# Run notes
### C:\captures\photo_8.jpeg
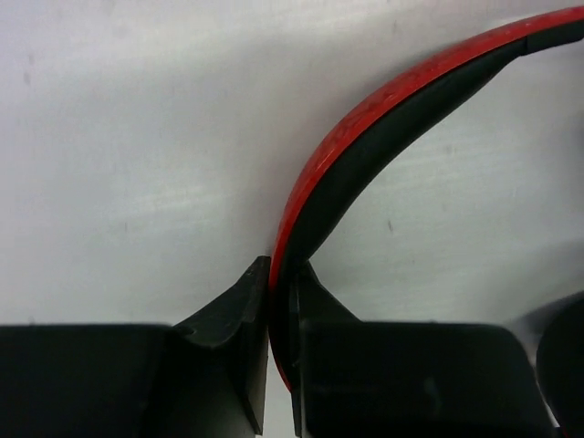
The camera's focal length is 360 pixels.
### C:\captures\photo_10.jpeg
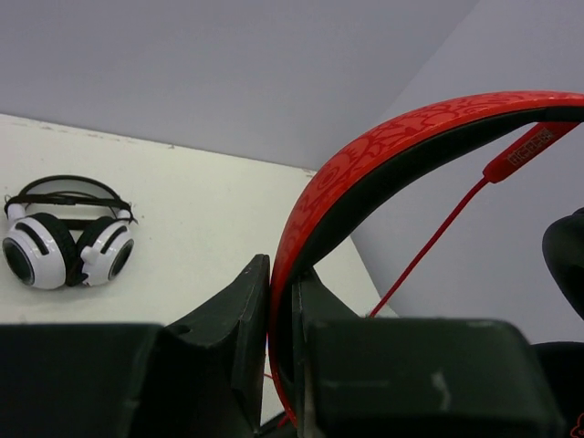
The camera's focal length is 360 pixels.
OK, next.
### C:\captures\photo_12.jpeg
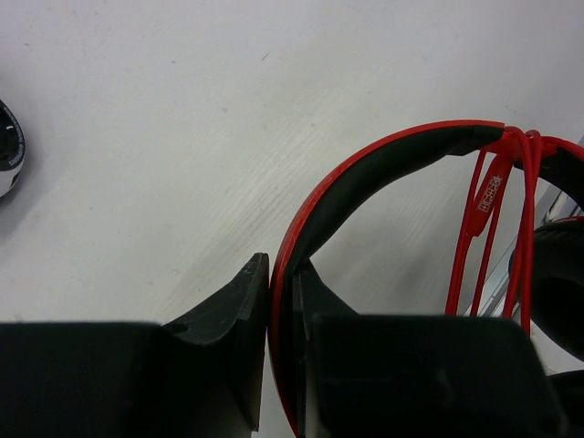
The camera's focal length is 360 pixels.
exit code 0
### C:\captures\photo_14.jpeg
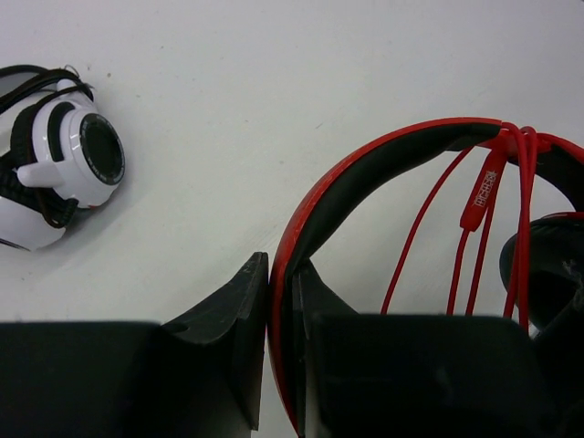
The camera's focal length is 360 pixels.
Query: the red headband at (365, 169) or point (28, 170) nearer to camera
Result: I'd say the red headband at (365, 169).
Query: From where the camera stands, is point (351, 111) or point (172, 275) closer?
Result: Point (172, 275) is closer.
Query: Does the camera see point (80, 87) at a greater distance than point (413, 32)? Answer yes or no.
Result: No.
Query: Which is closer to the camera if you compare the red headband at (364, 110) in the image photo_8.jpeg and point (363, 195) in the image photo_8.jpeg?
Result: Pretty sure it's the red headband at (364, 110) in the image photo_8.jpeg.
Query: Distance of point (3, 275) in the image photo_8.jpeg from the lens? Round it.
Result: Roughly 16 cm from the viewpoint.
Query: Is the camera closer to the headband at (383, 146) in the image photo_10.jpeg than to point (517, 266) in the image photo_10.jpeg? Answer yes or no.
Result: Yes.
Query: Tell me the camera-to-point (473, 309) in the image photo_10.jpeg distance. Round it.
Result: About 75 cm from the camera.
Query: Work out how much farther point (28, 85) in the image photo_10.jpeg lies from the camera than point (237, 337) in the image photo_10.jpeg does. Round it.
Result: It's 52 cm farther away.
